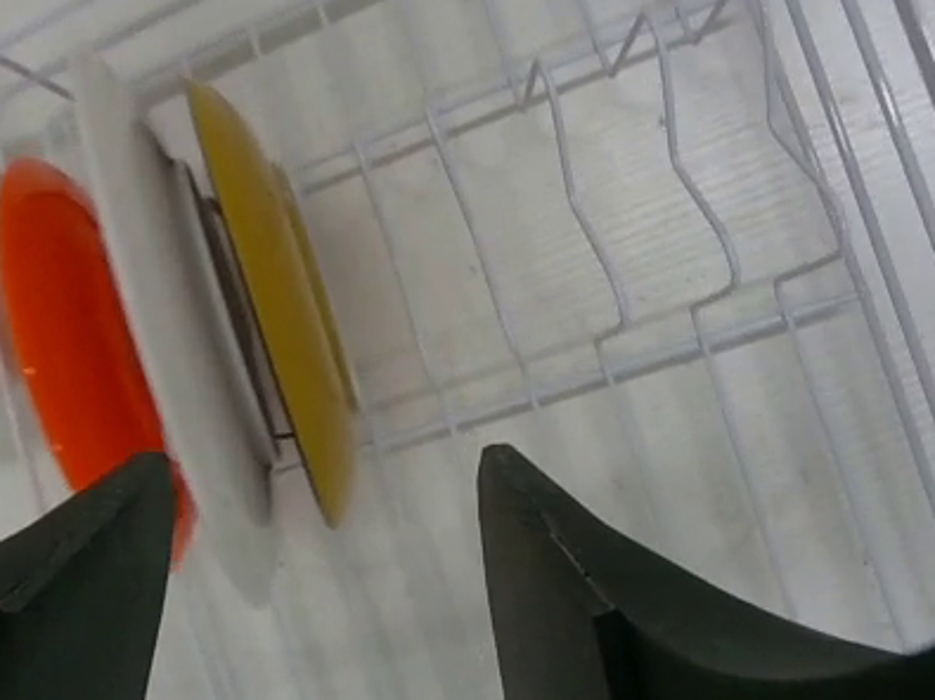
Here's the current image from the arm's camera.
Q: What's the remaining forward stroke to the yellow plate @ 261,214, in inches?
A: 4
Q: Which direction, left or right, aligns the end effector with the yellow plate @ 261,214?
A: left
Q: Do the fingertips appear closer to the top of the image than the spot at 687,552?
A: yes
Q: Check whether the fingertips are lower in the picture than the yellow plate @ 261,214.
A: yes
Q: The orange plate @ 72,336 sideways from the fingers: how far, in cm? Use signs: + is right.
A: -7
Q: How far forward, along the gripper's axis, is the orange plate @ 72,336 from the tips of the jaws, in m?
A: 0.09
